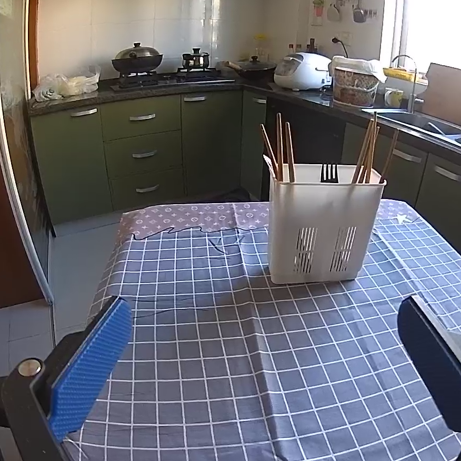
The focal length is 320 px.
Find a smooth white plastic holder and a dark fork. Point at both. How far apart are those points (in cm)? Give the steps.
Smooth white plastic holder: at (320, 225), depth ~ 40.4 cm
Dark fork: at (329, 168), depth ~ 43.2 cm
Gap across the image ~ 7.8 cm
Depth gap = 43.2 - 40.4 = 2.8 cm
Straight-line distance = sqrt(gap across the image**2 + depth gap**2) = sqrt(7.8**2 + 2.8**2) = 8.3 cm
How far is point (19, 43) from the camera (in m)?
1.14
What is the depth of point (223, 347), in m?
0.35
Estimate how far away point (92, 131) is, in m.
1.55
